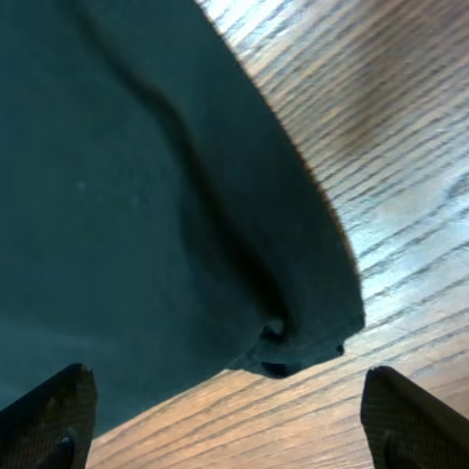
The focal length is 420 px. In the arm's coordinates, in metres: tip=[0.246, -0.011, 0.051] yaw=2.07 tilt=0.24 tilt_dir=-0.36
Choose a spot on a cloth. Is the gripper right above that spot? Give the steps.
Cloth: at (73, 215)
Where the gripper would land: (261, 236)
Gap right in the picture ≈ -0.070 m
Gap up in the picture ≈ 0.001 m
Picture right, in the arm's axes = (cos(yaw), sin(yaw)) = (cos(2.07), sin(2.07)) = (-0.479, 0.878)
Picture up, in the arm's axes = (-sin(yaw), cos(yaw)) = (-0.878, -0.479)
Move = gap right × picture right + gap up × picture up = -0.070 × (-0.479, 0.878) + 0.001 × (-0.878, -0.479) = (0.033, -0.062) m
New position = tip + move = (0.246, -0.011) + (0.033, -0.062) = (0.279, -0.073) m
Length of the move = √(0.033² + (-0.062)²) = 0.070 m
Lined up (within 0.02 m)? 0.070 ≥ 0.02, so no
